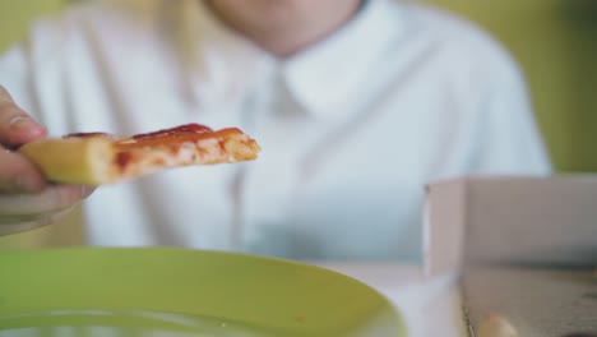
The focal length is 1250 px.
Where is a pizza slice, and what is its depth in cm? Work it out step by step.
Position in the image: (135, 152)
Edges: (23, 155), (255, 142)
Apparent span = √((255 - 23)² + (155 - 142)²) = 232 px
Physical span ≈ 12.0 cm
Depth = focal length · physical span / apparent span = 1250 · 12.0 / 232 = 64.7 cm
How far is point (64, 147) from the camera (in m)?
0.644
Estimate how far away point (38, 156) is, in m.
0.655
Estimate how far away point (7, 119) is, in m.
0.690
